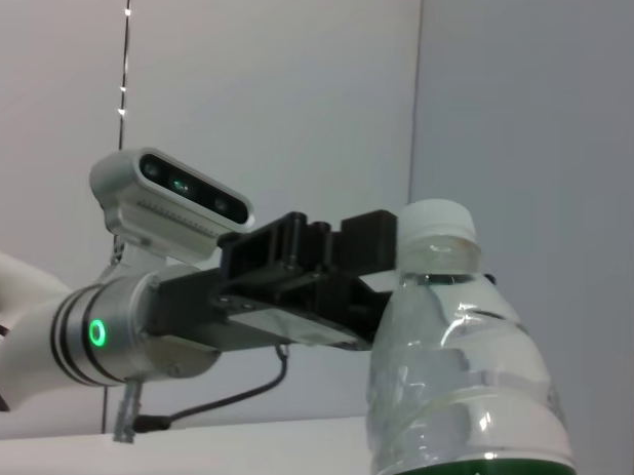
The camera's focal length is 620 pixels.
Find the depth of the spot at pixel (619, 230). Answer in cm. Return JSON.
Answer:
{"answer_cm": 58}
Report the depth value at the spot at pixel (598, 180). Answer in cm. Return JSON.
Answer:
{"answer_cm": 60}
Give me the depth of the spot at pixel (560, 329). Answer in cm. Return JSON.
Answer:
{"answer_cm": 63}
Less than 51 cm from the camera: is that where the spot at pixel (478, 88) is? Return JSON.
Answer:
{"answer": false}
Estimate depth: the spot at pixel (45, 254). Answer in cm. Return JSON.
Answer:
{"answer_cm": 72}
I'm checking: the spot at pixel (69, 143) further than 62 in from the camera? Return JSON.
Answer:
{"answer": false}
